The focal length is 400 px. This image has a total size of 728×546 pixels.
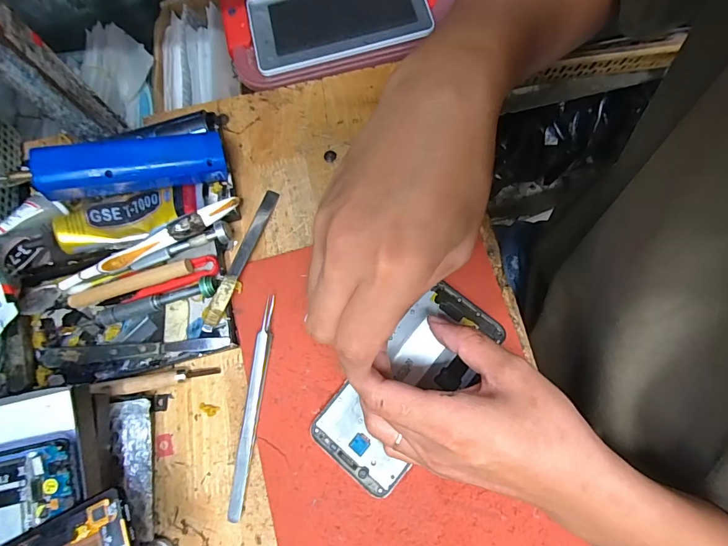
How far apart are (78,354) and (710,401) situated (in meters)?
0.43

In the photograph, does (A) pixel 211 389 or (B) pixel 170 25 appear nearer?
(A) pixel 211 389

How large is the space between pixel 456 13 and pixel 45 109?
12.03 inches

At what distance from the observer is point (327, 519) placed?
0.28 metres

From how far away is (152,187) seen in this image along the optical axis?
322mm

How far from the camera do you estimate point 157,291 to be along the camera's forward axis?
0.32 meters

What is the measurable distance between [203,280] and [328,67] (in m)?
0.26

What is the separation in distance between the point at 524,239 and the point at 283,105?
0.32m

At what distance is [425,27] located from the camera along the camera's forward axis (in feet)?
1.32

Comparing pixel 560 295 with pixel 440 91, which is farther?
pixel 560 295

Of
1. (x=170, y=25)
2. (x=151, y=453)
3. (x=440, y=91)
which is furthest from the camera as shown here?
(x=170, y=25)

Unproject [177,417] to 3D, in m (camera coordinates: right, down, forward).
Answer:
(-0.141, 0.109, 0.304)

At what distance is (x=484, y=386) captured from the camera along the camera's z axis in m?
0.24

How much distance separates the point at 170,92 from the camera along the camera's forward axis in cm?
48.0

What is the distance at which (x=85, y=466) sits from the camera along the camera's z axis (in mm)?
236

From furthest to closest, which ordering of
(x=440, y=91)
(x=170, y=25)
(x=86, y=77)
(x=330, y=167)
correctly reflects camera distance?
(x=170, y=25), (x=86, y=77), (x=330, y=167), (x=440, y=91)

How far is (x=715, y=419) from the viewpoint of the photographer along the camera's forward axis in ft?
0.84

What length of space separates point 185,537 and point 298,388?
0.12 m

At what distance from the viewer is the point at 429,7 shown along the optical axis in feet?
1.37

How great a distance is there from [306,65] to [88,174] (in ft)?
0.75

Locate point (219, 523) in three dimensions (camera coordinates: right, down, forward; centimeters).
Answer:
(-10.2, 17.6, 28.3)

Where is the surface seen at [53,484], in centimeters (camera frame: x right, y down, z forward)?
(-17.8, 12.1, 23.1)

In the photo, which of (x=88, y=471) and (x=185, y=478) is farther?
(x=185, y=478)
